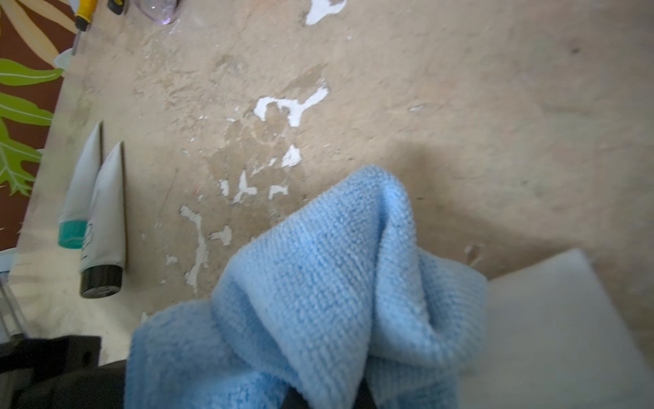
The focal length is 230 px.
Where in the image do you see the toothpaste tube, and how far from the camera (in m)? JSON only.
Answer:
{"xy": [106, 222], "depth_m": 0.226}

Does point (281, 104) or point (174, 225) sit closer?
point (281, 104)

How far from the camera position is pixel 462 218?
0.335 ft

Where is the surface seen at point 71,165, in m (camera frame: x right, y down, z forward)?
(-0.385, -0.054, 0.346)

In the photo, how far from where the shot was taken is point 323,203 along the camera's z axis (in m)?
0.083

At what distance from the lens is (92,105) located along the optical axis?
339mm

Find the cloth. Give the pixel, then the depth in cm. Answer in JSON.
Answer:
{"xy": [318, 283], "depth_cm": 6.9}

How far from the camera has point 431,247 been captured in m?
0.106

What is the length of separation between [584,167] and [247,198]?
0.173 m

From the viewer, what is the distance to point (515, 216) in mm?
93

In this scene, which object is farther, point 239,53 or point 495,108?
point 239,53

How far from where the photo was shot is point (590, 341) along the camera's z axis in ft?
0.260

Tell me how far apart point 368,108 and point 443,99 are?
0.038 m

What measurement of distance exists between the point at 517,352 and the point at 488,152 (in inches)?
2.97

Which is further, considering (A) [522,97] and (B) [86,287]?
(B) [86,287]

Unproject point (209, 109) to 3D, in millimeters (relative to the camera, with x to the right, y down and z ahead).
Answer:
(-101, -77, 201)

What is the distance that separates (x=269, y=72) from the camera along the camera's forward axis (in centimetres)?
17.2

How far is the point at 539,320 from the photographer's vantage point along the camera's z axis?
0.282 ft

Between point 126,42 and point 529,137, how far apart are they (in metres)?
0.455
